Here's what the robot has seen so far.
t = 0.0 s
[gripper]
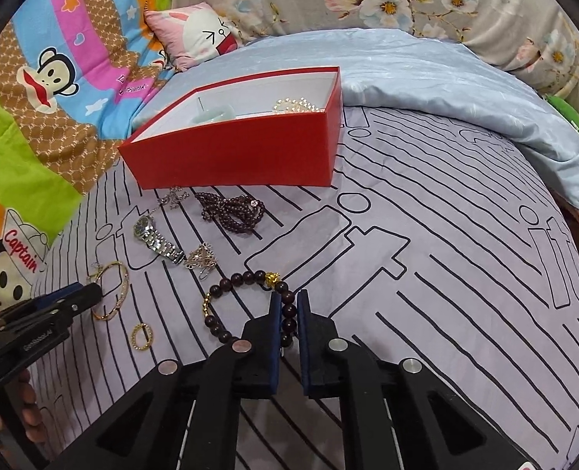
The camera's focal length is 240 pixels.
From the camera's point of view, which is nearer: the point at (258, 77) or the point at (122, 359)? The point at (122, 359).
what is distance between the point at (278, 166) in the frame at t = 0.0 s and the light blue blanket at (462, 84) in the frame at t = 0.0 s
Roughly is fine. 41 cm.
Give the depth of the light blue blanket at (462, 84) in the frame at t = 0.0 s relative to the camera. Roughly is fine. 29 cm.
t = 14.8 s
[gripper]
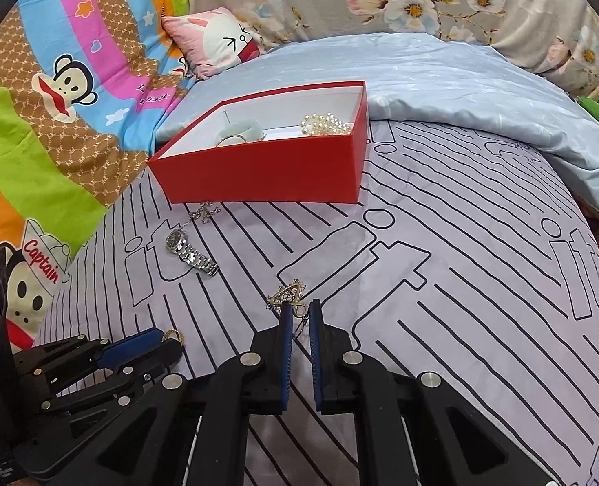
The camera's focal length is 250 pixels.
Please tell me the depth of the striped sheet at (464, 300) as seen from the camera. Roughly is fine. 14 cm.
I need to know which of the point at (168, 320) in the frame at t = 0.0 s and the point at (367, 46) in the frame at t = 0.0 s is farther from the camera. The point at (367, 46) in the frame at t = 0.0 s.
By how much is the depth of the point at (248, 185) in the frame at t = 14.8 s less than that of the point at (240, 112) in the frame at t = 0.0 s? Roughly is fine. 10 cm.
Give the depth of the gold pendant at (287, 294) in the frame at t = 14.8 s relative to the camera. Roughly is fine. 17 cm.
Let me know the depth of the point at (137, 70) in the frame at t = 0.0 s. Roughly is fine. 52 cm.
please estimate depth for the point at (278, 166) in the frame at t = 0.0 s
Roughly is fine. 19 cm.
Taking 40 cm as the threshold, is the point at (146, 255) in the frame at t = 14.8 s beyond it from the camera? No.
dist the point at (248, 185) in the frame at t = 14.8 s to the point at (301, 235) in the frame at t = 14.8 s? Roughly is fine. 7 cm.
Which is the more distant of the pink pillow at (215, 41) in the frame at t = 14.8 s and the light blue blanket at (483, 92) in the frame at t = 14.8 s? The pink pillow.
